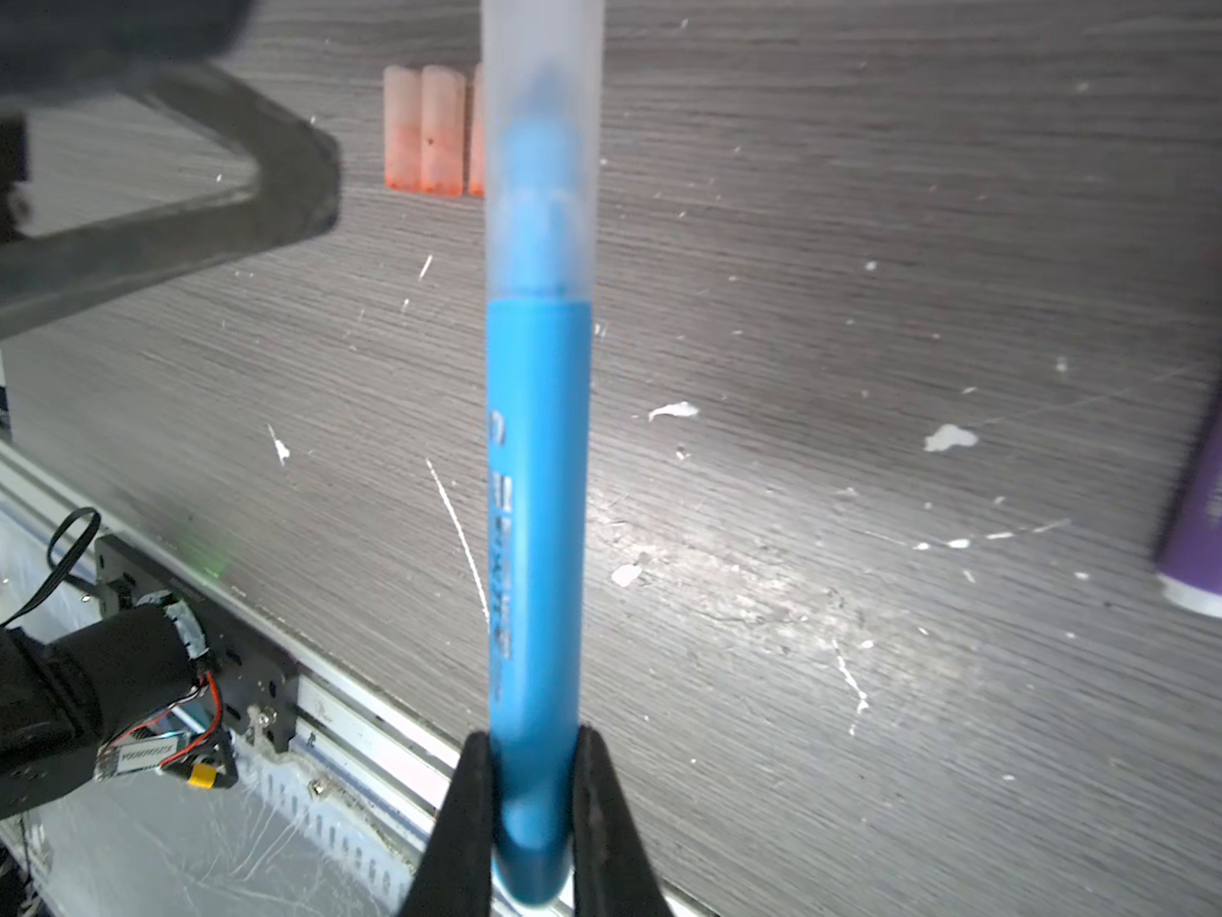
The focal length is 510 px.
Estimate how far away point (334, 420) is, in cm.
25.4
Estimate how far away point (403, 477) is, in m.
0.239
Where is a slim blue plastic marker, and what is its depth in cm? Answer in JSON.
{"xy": [545, 240], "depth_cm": 6.3}
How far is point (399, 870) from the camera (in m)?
0.289
